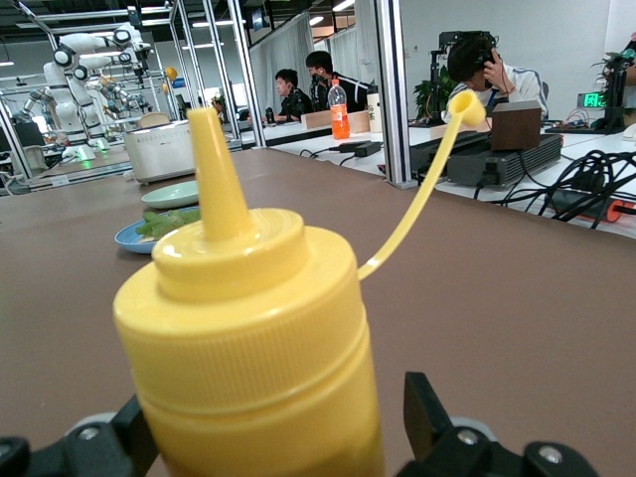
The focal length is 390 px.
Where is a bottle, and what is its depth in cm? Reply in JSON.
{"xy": [241, 323], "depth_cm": 7.6}
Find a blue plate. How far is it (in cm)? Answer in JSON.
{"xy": [126, 238], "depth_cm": 65.9}
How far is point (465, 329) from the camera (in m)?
0.321
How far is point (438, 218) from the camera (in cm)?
58.6
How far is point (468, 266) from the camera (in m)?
0.423
